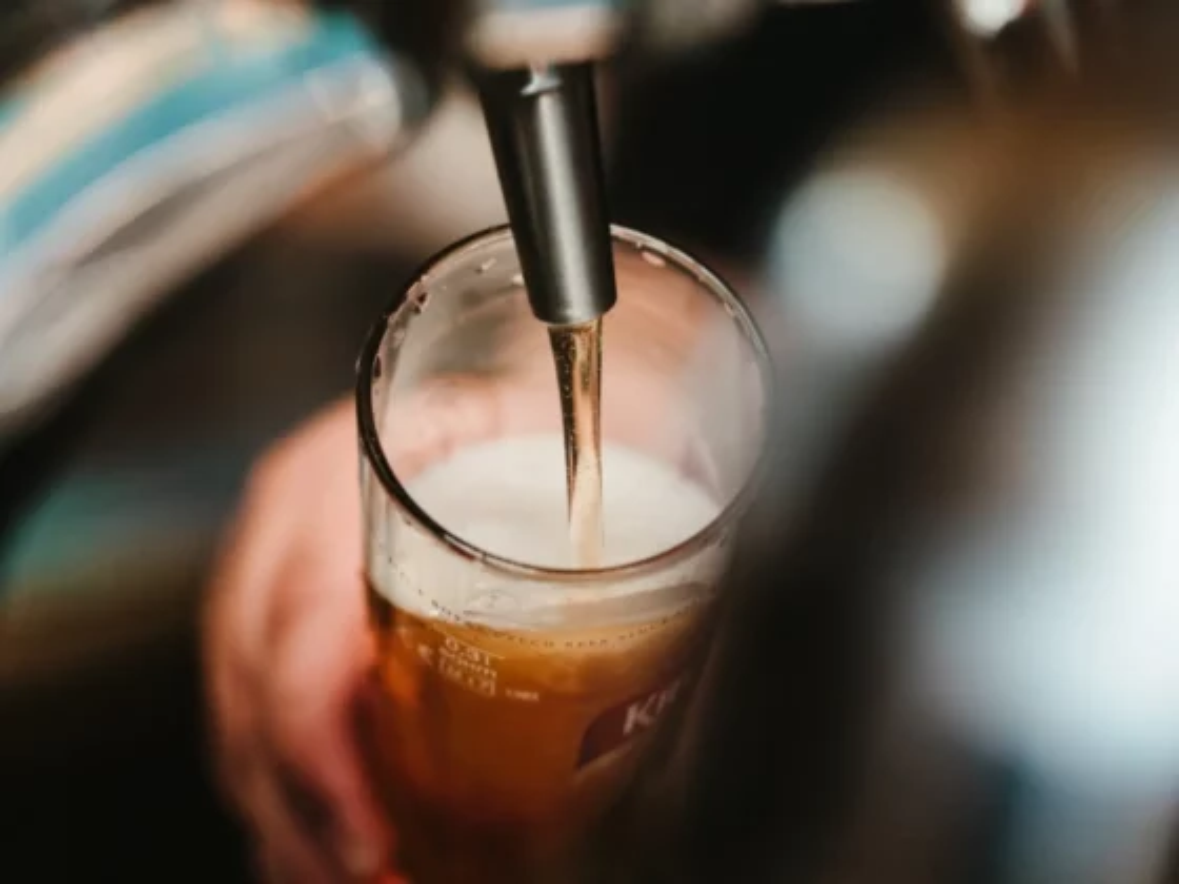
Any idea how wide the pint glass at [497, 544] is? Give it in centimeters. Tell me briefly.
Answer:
Roughly 6.6 centimeters.
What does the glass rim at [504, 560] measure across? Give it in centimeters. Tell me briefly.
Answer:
Just about 7.3 centimeters.
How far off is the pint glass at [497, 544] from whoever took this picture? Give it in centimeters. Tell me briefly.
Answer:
42.2 centimeters, roughly.
